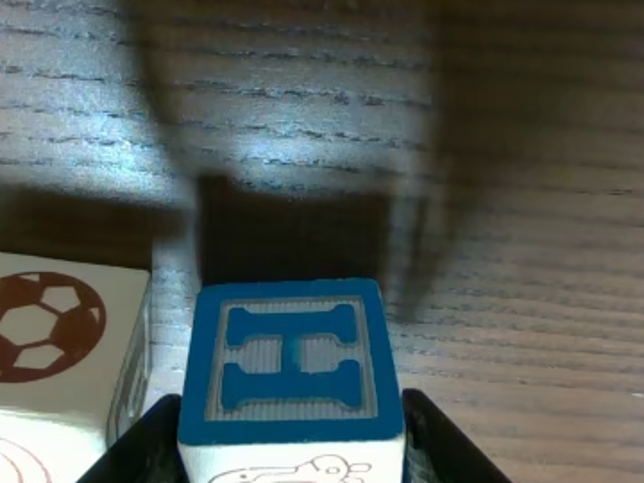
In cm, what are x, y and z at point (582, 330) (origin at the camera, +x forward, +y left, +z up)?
(10.7, -4.6, -1.6)

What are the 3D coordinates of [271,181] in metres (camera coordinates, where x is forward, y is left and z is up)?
(0.084, 0.008, 0.009)

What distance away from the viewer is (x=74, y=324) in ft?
0.266

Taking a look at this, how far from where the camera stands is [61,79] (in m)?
0.073

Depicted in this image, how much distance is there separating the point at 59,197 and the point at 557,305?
0.083m

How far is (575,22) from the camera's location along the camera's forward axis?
71 mm

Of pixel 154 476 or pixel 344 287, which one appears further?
pixel 344 287

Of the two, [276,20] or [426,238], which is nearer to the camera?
[276,20]

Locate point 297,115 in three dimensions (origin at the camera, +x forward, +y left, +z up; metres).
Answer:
(0.078, 0.003, 0.017)

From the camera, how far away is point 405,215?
89 millimetres

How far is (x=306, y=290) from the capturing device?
0.303ft

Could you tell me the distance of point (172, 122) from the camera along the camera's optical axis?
78mm

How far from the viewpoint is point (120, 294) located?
0.087m

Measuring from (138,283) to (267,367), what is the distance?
2.5 centimetres

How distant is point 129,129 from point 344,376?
0.045 meters

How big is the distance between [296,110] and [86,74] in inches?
1.09

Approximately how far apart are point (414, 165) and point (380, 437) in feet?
0.122

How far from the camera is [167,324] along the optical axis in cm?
10.3

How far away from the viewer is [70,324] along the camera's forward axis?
81 mm

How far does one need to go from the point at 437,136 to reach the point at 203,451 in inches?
2.06

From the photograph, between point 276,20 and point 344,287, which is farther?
point 344,287
